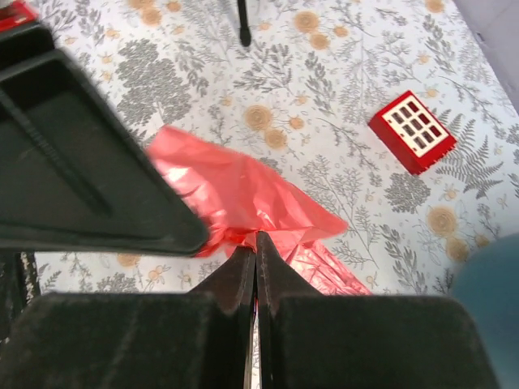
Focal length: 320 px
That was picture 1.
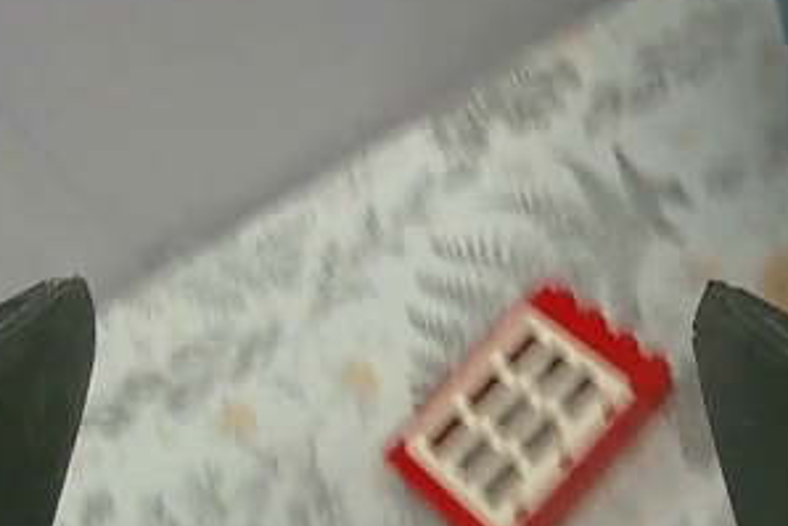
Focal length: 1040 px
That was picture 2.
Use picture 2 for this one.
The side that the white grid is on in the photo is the right.
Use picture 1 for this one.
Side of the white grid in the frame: right.
